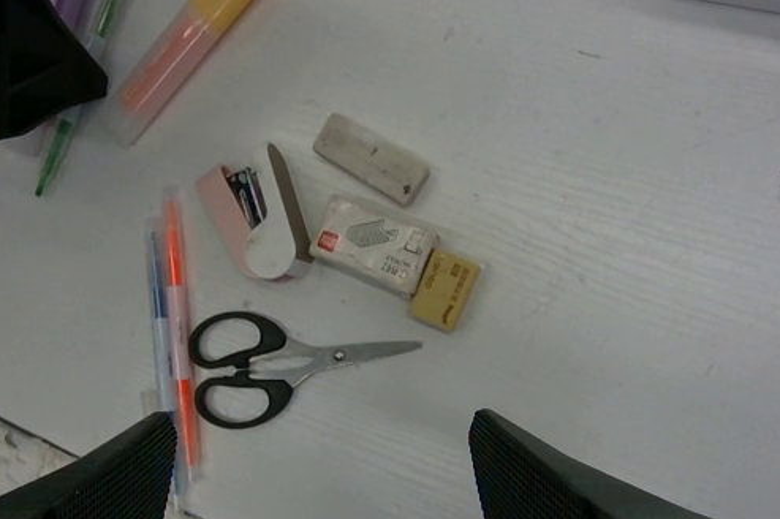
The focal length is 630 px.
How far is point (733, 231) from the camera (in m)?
0.26
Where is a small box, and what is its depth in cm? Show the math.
Location: (363, 241)
Edge pixels: (322, 221), (424, 266)
Size in the image = sqrt((424 - 322)**2 + (266 - 221)**2) = 111 px
Physical size ~ 5.1 cm
Depth = focal length * physical size / size in the image = 630 * 5.1 / 111 = 28.9 cm
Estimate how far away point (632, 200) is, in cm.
26.7
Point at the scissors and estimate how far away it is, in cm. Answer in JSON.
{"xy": [274, 345], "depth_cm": 30.9}
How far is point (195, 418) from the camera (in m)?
0.32
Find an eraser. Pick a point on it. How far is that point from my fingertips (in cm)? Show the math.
Where the fingertips would meet: at (321, 413), depth ~ 14.9 cm
Eraser: at (390, 170), depth ~ 28.4 cm
Forward = object depth - fingertip depth = 28.4 - 14.9 = 13.5 cm
Right of the fingertips ~ 3.0 cm
Down from the fingertips ~ -9.5 cm
Distance = sqrt(forward**2 + right**2 + down**2) = sqrt(13.5**2 + 3.0**2 + (-9.5)**2) = 16.8 cm
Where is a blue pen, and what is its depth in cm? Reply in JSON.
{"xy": [154, 261], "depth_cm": 32.8}
